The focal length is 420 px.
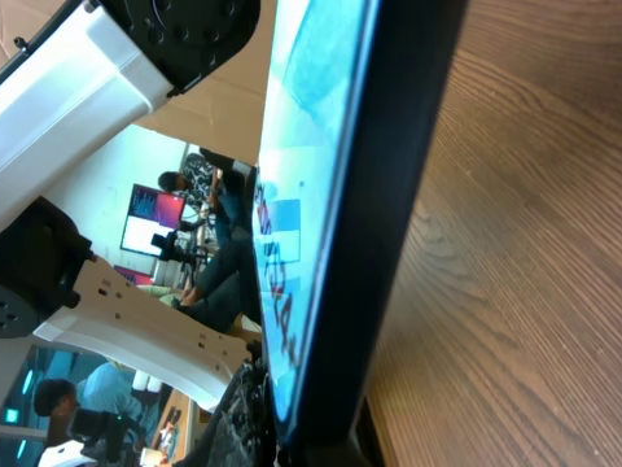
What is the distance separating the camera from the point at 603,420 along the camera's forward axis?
0.859ft

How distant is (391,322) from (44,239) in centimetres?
36.2

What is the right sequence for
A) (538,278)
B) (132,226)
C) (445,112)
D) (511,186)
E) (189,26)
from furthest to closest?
(132,226), (445,112), (511,186), (538,278), (189,26)

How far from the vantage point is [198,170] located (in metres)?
4.08

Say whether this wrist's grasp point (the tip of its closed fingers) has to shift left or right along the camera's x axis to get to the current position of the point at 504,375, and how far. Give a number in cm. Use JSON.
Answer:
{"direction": "right", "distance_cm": 15.5}

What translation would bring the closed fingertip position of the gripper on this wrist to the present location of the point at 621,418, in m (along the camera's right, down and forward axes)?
(0.186, 0.073, 0.159)

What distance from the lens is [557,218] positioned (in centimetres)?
32.9

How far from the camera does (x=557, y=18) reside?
382mm

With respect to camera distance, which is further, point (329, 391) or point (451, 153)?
point (451, 153)

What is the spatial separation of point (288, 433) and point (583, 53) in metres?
0.40

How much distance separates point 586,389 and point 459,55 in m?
0.40

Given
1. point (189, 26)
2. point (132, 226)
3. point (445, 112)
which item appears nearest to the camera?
point (189, 26)

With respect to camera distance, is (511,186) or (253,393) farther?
(511,186)

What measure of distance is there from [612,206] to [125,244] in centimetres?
274.7

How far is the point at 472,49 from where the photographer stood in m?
0.49

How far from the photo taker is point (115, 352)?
350mm

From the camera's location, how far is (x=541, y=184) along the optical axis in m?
0.35

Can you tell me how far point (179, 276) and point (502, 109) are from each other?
269.5 centimetres

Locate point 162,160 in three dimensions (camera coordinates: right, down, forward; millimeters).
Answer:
(-1467, -724, 4071)

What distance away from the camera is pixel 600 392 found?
26.7 centimetres

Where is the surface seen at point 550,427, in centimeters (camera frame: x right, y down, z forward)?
(16.0, 13.0, 28.9)

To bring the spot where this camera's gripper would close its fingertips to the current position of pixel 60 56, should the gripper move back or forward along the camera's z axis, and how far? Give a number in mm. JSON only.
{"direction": "forward", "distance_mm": 111}

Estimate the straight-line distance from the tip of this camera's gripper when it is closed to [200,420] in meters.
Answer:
1.67

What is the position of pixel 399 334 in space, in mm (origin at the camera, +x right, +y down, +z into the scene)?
(98, 111, 473)

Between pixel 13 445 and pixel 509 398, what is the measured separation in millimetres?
4575

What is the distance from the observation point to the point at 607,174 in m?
0.30

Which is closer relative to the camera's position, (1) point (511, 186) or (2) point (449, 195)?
(1) point (511, 186)
